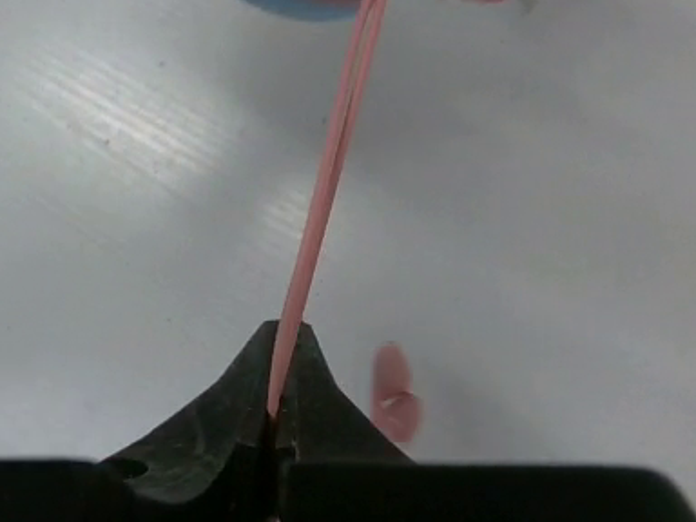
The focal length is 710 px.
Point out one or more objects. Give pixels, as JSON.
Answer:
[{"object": "thin pink cable", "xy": [341, 127]}]

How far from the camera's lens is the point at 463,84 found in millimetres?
356

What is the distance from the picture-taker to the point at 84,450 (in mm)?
354

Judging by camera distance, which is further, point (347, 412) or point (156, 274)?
point (156, 274)

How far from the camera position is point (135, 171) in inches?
13.99

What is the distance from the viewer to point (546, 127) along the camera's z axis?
356 mm

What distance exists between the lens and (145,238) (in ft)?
1.165

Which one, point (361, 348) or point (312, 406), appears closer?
point (312, 406)

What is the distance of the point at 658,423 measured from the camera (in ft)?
1.161

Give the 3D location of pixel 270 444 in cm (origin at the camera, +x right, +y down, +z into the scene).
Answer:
(-1.0, 2.3, 8.7)

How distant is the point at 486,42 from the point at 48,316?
261 millimetres

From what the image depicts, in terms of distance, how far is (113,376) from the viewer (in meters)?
0.355

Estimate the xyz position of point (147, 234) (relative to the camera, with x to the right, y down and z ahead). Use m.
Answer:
(-0.101, -0.013, 0.355)

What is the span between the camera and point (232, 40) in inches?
14.01

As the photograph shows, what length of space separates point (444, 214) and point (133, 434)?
0.191 metres

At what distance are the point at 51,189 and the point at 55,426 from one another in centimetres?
12.1

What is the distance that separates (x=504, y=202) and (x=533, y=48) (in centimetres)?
7.8
